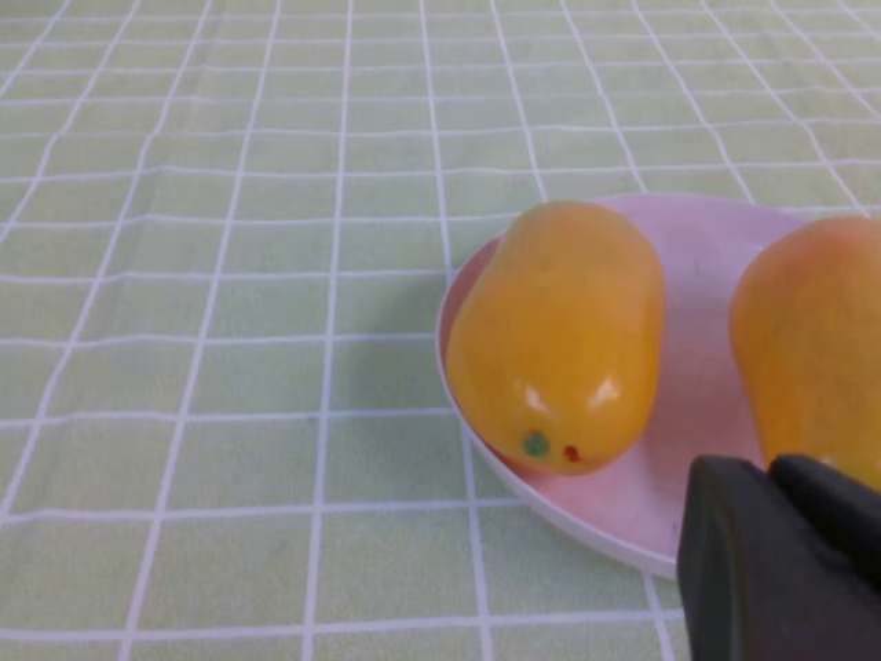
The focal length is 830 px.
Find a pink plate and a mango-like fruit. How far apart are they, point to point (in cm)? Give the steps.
Pink plate: at (622, 510), depth ≈ 25.5 cm
Mango-like fruit: at (552, 364), depth ≈ 22.6 cm
Difference in the image plane ≈ 5.2 cm
Depth difference = 25.5 - 22.6 = 2.9 cm
Distance = sqrt(difference in the image plane^2 + depth difference^2) = sqrt(5.2^2 + 2.9^2) = 6.0 cm
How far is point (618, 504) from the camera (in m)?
0.257
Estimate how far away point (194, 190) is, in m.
0.391
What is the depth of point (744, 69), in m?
0.493
